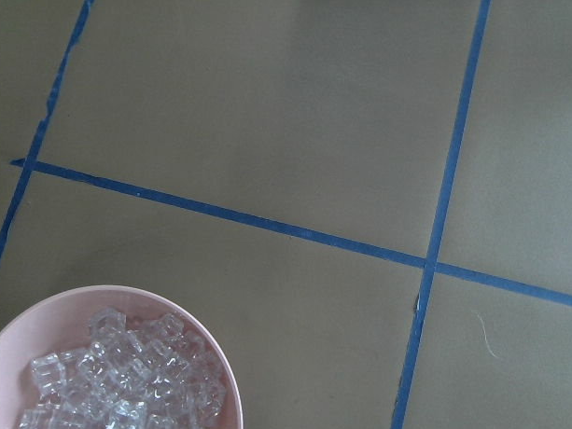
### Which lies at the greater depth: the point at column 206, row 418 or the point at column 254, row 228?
the point at column 254, row 228

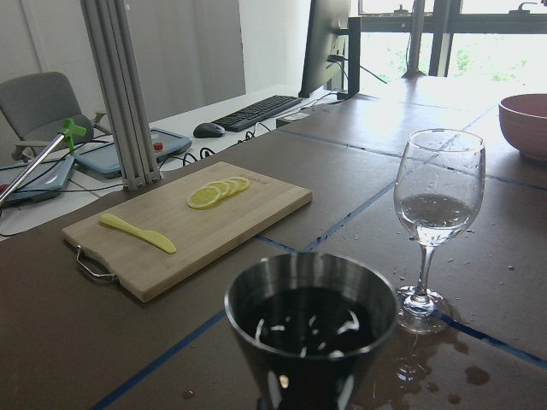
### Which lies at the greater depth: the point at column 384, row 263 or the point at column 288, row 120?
the point at column 288, row 120

